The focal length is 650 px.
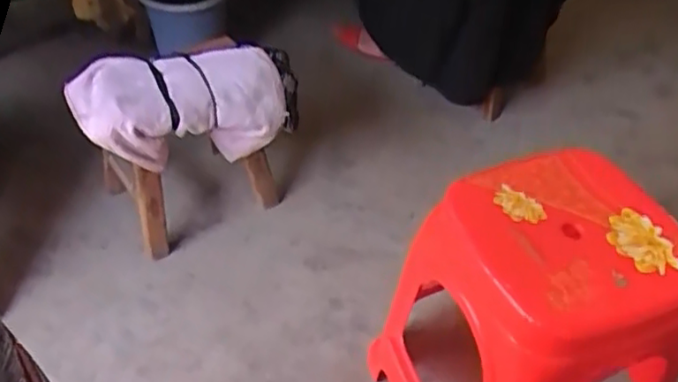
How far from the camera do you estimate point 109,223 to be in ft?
4.931

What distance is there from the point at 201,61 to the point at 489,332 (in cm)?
83.4

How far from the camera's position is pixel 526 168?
34.98 inches

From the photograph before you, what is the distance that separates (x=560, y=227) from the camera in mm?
865

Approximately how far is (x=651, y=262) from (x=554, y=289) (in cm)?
14.8

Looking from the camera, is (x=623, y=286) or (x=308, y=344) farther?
(x=308, y=344)

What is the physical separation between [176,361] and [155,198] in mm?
330

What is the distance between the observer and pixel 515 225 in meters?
0.876

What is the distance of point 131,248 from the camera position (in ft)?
4.808

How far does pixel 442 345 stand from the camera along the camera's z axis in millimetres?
1199

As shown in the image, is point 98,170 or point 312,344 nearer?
point 312,344

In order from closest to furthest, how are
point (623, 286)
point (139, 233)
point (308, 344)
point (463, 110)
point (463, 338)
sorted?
point (623, 286), point (463, 338), point (308, 344), point (139, 233), point (463, 110)

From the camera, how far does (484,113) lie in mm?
1630

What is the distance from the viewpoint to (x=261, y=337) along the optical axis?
1.279m

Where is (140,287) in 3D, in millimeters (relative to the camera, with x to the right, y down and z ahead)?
(-426, 208, 1393)

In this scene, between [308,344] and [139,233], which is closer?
[308,344]

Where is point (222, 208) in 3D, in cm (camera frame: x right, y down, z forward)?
(-26.8, 4.0, 149.7)

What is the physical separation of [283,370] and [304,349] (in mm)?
76

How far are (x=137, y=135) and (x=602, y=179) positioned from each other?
81.8 cm

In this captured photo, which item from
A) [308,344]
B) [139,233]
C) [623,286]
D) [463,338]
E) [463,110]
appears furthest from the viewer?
[463,110]

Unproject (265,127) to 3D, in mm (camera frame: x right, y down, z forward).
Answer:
(-148, -127, 1302)

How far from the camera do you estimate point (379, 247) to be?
54.86 inches

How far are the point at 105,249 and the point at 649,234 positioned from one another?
1.112 m
